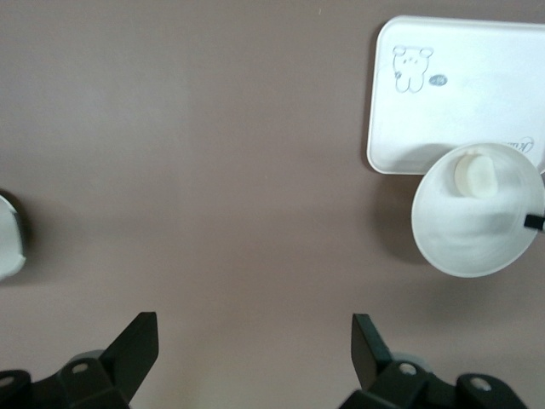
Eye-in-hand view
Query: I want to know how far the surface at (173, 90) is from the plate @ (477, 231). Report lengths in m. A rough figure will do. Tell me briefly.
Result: The 3D distance between the surface at (173, 90) and the plate @ (477, 231) comes to 0.54 meters.
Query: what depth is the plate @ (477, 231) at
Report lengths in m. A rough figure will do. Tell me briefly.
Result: In this image, the depth of the plate @ (477, 231) is roughly 0.56 meters.
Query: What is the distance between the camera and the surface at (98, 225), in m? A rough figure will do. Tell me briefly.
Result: The surface at (98, 225) appears at a camera distance of 0.51 meters.
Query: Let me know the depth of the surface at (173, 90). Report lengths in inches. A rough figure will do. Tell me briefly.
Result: The range from the camera to the surface at (173, 90) is 19 inches.
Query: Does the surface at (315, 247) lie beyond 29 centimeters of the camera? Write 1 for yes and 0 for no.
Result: 1
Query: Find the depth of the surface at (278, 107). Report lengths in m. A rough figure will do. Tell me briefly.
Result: The distance between the lens and the surface at (278, 107) is 0.49 meters.
